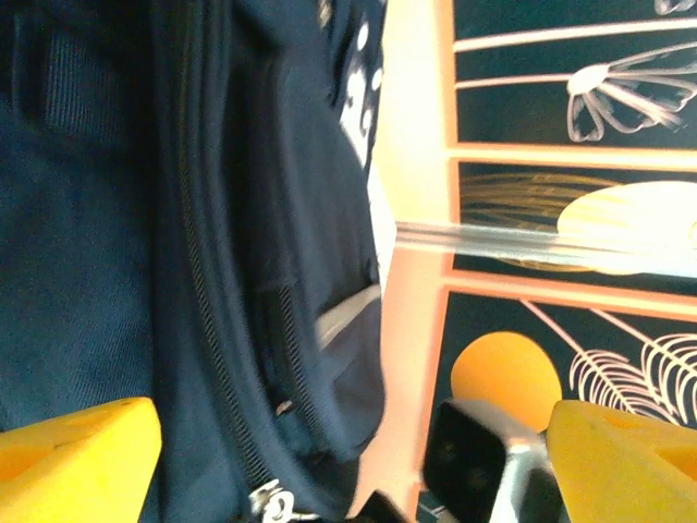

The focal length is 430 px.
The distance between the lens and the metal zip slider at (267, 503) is 5.2 inches.
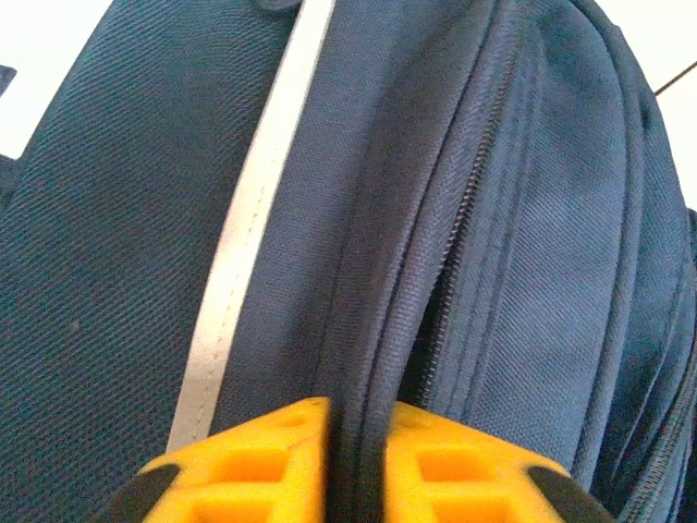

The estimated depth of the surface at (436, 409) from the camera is 3.7 inches.
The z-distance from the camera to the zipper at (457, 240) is 3.8 inches.
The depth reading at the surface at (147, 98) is 5.6 inches.
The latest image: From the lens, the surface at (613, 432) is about 4.9 inches away.
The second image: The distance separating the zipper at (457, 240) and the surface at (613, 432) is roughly 3.2 inches.
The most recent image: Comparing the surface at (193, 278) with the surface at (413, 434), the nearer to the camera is the surface at (413, 434).
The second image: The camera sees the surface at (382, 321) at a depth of 3.2 inches.
